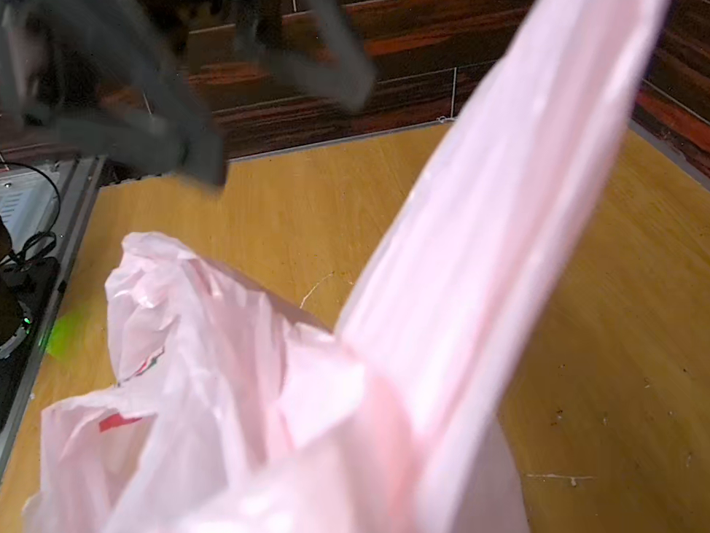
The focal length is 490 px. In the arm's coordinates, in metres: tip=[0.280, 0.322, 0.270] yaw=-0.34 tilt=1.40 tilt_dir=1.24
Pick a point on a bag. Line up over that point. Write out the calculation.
Bag: pixel (281, 491)
Spot straight below the gripper: below the picture
Gap right in the picture ≈ -0.001 m
Gap up in the picture ≈ -0.012 m (measured in the arm's xy plane; from this camera angle, the point appears above the landing spot)
Picture right, in the arm's axes = (cos(yaw), sin(yaw)) = (cos(-0.34), sin(-0.34)) = (0.943, -0.333)
Picture up, in the arm's axes = (-sin(yaw), cos(yaw)) = (0.333, 0.943)
Move = gap right * picture right + gap up * picture up = -0.001 * (0.943, -0.333) + (-0.012) * (0.333, 0.943) = (-0.005, -0.011) m
Goal = tip + move = (0.280, 0.322) + (-0.005, -0.011) = (0.275, 0.311) m
Distance to move = sqrt((-0.005)^2 + (-0.011)^2) = 0.012 m
Lined up already (within 0.02 m)? 0.012 < 0.02, so yes
